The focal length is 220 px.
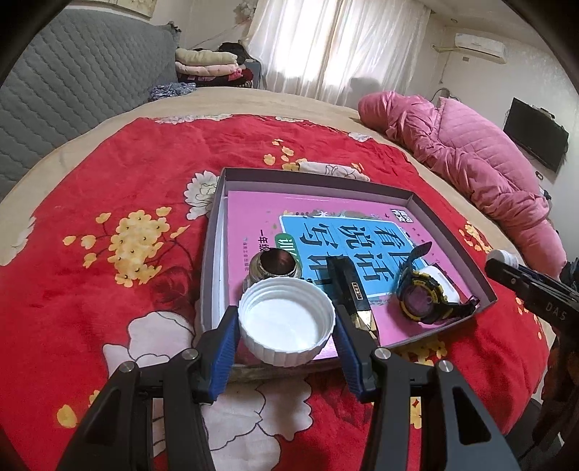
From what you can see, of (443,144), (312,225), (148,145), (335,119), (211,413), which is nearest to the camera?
(211,413)

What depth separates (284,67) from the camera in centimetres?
191.2

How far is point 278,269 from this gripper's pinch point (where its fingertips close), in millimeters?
29

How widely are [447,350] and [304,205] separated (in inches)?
9.13

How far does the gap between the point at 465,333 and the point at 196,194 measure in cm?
35.2

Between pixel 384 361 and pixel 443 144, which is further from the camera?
pixel 443 144

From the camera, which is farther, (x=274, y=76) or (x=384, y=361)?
(x=274, y=76)

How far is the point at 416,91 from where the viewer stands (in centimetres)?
210.4

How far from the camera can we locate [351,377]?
0.240 feet

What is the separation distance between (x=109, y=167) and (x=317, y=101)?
4.695 feet

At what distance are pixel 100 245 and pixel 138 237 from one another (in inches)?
1.69

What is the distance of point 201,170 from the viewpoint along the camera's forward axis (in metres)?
0.269

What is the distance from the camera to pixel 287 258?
0.152 meters

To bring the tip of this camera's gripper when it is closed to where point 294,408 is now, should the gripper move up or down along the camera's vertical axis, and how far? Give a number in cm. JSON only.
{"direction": "down", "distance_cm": 6.5}

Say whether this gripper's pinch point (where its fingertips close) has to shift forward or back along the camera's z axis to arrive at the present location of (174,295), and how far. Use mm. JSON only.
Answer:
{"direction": "forward", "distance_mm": 19}

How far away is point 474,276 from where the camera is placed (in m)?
0.208

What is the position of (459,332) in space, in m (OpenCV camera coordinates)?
(0.187, 0.086, 0.176)

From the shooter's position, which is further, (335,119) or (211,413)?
(335,119)

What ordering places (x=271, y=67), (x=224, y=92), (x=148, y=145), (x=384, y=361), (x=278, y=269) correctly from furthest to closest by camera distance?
(x=271, y=67), (x=224, y=92), (x=148, y=145), (x=278, y=269), (x=384, y=361)

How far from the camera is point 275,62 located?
1.862 m

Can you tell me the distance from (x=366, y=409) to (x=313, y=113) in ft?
3.387

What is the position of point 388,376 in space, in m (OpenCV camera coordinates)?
(0.034, 0.041, 0.061)

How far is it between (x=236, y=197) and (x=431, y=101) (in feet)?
11.922

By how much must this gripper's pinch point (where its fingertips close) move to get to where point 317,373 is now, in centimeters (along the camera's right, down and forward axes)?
(2.2, 4.9, 0.8)

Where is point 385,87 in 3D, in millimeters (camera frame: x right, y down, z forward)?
(1324, -2235, 2143)

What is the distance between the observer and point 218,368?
73 millimetres

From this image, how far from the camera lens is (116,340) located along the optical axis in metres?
0.103
